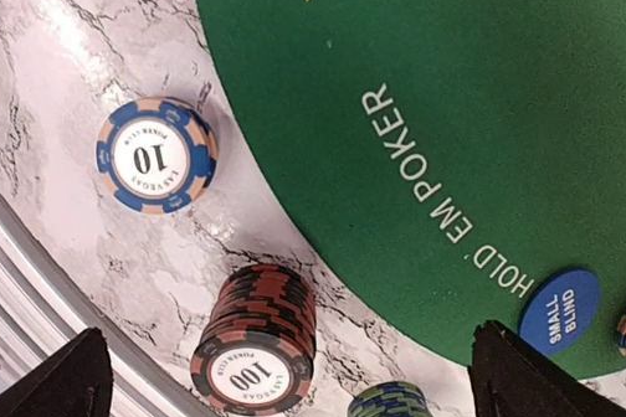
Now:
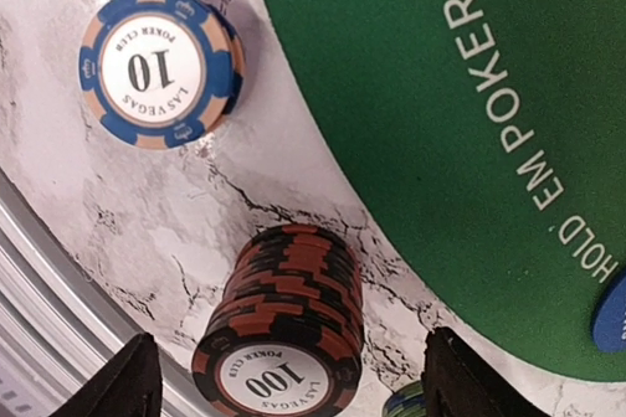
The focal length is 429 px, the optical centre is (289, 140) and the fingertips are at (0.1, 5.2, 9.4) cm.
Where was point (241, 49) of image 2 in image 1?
[214, 139]
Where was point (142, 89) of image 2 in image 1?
[144, 172]
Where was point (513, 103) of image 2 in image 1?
[422, 165]
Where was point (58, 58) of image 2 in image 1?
[75, 144]
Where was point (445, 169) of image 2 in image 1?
[371, 217]
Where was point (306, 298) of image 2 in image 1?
[268, 315]
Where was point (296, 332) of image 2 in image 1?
[262, 338]
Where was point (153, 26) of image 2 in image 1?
[150, 128]
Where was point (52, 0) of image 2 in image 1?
[67, 99]
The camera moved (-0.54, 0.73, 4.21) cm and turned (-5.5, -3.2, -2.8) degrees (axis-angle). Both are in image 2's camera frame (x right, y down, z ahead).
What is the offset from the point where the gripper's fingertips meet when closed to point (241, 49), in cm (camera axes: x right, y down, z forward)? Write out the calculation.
In image 1: (214, 139)
Lens distortion: small
Without the rotation = (214, 139) rotated by (5.5, 3.2, 2.8) degrees = (239, 95)
Disparity in y = 95 − 49 = 46 px
Pixels from centre = 95 − 140 = -45 px
Depth = (focal length × move down − pixels from centre × move ahead) ÷ disparity = (429 × 0.73 − (-45) × 4.21) ÷ 46 = (313.17 − (-189.45)) ÷ 46 = 502.62 ÷ 46 = 10.9 cm
Right of the camera = (x − centre x) × depth ÷ focal length = (241 − 289) × 10.9 ÷ 429 = -1.2 cm
Down from the camera = (y − centre y) × depth ÷ focal length = (49 − 140) × 10.9 ÷ 429 = -2.3 cm
From the fingertips = (right, down, depth) − fingertips = (-1.2, -2.3, 10.9) − (0.1, 5.2, 9.4) = (-1.3, -7.5, 1.5) cm
Would closing now pinch that exact spot? no
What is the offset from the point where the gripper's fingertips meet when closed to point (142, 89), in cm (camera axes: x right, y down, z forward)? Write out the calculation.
In image 1: (144, 172)
Lens distortion: too large to triangulate
Depth by eye ≈ 9.8 cm
Right of the camera = (x − centre x) × depth ÷ focal length = (142 − 289) × 9.8 ÷ 429 = -3.4 cm
Down from the camera = (y − centre y) × depth ÷ focal length = (89 − 140) × 9.8 ÷ 429 = -1.2 cm
From the fingertips = (right, down, depth) − fingertips = (-3.4, -1.2, 9.8) − (0.1, 5.2, 9.4) = (-3.5, -6.4, 0.4) cm
Would closing now pinch that exact spot? no
